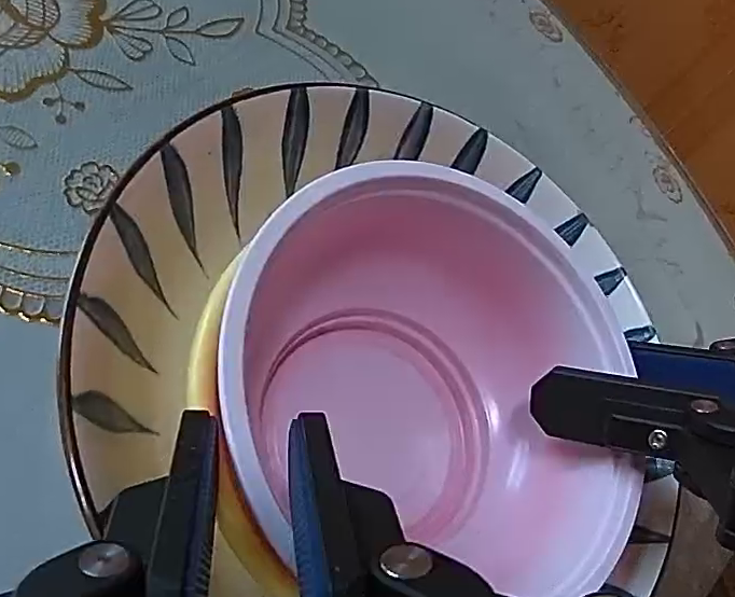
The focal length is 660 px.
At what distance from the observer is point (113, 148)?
21.4 centimetres

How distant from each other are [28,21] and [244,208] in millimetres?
132

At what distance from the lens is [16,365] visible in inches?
6.63

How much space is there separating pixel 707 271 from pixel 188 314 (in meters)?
0.308

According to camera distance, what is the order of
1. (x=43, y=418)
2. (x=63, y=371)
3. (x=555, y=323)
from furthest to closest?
1. (x=555, y=323)
2. (x=43, y=418)
3. (x=63, y=371)

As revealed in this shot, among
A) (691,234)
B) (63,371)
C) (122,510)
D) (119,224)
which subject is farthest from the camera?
(691,234)

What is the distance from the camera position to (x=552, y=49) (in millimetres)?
387

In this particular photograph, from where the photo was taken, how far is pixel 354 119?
19.7 cm

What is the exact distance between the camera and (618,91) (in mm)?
402

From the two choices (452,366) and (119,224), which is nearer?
(119,224)

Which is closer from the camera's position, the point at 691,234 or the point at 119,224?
the point at 119,224

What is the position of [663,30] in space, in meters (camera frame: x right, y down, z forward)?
(0.506, -0.424, 0.956)

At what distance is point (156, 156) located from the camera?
149 millimetres

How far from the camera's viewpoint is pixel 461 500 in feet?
0.604

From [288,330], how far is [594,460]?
9.2 cm

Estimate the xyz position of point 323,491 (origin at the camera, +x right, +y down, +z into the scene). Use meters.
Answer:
(-0.006, 0.029, 0.097)

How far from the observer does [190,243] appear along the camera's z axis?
171 millimetres

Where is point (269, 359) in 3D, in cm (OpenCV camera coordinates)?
(-2.6, 1.7, 17.7)

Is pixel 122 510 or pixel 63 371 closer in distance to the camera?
pixel 122 510

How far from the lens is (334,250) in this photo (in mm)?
178

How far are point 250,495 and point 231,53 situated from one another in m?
0.204

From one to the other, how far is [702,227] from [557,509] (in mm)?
277

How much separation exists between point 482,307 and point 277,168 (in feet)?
0.241
